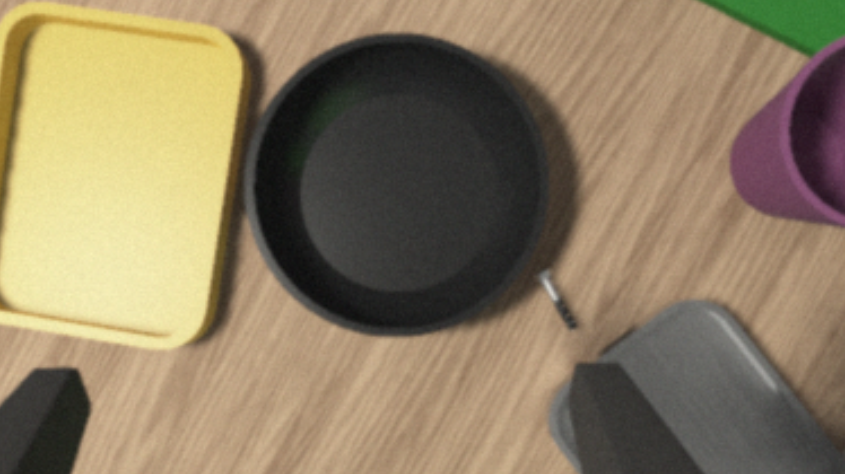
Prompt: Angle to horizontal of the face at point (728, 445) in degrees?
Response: 0°

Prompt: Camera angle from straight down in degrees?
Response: 3°

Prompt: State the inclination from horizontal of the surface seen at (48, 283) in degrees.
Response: 0°

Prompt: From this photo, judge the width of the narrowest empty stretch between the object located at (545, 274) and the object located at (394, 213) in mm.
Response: 14 mm

